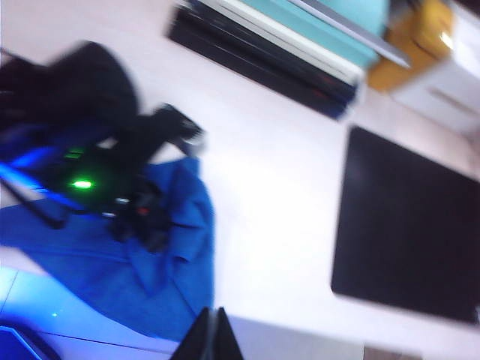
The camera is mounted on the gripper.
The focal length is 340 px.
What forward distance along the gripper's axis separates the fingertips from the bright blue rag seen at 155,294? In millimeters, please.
roughly 183 millimeters

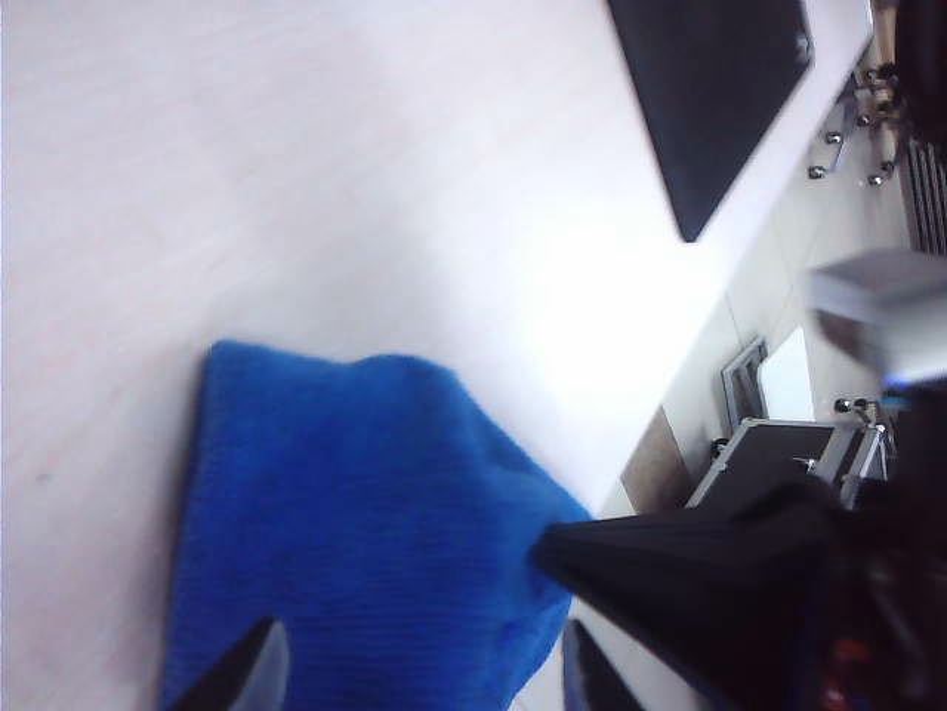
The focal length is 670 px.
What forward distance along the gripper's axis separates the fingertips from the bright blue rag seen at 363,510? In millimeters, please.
roughly 77 millimeters

